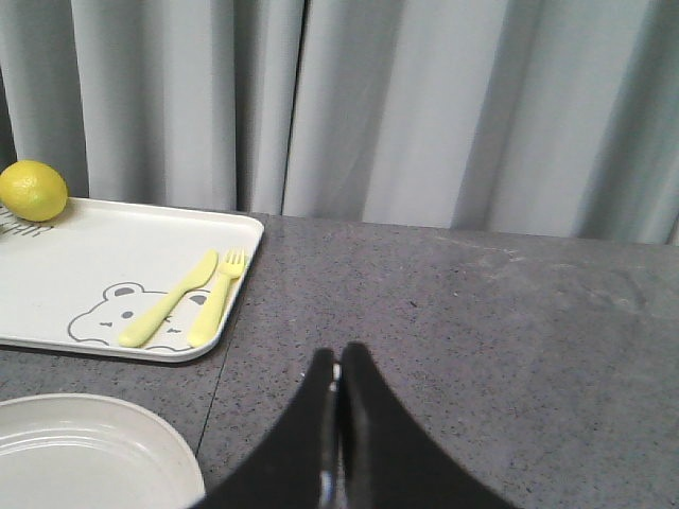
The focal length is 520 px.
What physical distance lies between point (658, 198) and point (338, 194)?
1.392 feet

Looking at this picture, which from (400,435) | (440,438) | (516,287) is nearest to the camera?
(400,435)

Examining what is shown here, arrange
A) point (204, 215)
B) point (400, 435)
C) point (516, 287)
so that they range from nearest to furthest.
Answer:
point (400, 435), point (516, 287), point (204, 215)

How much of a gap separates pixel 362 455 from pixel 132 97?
66.4cm

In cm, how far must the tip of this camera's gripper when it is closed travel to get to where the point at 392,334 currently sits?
36.8

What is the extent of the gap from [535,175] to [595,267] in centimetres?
14.5

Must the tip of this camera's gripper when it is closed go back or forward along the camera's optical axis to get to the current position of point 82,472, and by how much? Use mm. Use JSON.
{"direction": "forward", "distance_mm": 204}

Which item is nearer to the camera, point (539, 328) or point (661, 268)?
point (539, 328)

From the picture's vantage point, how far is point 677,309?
569mm

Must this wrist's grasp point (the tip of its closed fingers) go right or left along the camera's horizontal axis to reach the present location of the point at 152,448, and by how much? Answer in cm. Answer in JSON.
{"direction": "left", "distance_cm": 11.7}

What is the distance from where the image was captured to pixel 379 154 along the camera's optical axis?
0.695 m

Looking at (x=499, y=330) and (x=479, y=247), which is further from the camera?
(x=479, y=247)

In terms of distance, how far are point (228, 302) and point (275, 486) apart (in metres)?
0.428

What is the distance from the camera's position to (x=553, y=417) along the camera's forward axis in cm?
40.3

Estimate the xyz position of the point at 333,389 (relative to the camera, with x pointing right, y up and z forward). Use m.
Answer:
(0.000, -0.026, 0.092)

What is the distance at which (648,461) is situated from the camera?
37.3cm

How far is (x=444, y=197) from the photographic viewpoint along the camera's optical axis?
693mm

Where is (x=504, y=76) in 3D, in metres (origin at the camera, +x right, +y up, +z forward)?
(0.203, 0.200, 0.635)

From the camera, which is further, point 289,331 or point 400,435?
point 289,331

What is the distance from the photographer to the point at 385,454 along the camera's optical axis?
72 mm

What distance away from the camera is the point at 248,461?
7.2 centimetres

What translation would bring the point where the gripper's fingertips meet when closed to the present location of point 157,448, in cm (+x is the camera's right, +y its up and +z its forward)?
(-11.3, -9.5, 20.8)

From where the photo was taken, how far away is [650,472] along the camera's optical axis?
36.4 cm

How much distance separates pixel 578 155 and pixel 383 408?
0.676m

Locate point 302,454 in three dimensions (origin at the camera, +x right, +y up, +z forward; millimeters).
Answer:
(-5, -29, 73)

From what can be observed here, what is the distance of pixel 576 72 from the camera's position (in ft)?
2.087

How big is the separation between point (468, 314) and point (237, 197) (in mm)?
351
